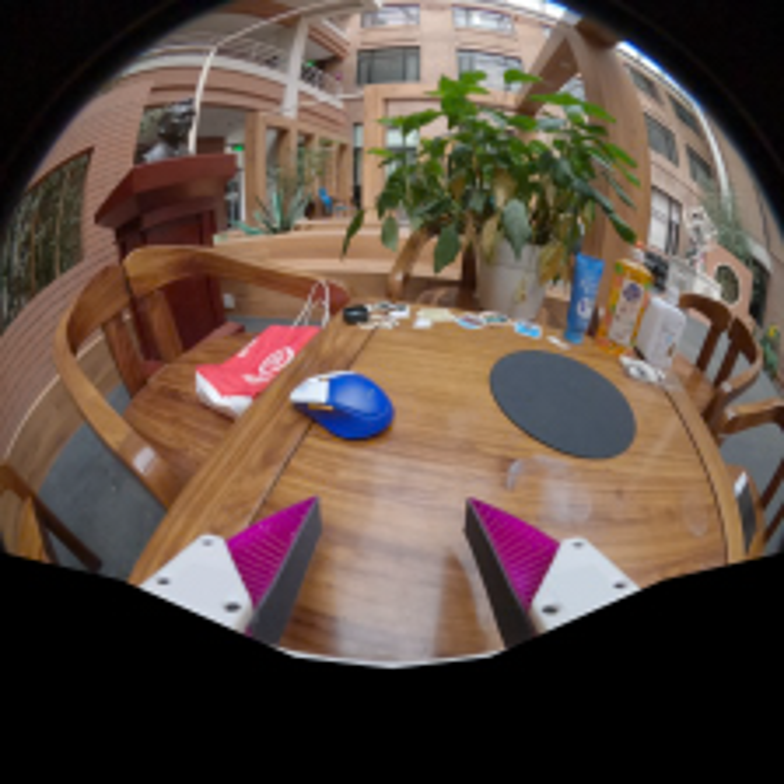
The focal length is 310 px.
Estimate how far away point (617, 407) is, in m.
0.32
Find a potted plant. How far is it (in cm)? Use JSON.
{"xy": [519, 190], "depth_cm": 74.5}
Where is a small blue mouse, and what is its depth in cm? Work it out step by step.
Location: (348, 404)
Edge pixels: (322, 426), (369, 379)
Apparent span = sqrt((369 - 322)^2 + (426 - 379)^2) = 66 px
Real span ≈ 6.3 cm
Distance from the camera = focal length * real span / apparent span = 310 * 6.3 / 66 = 29.6 cm
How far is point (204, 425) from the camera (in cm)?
52.0
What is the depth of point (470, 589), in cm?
17.0
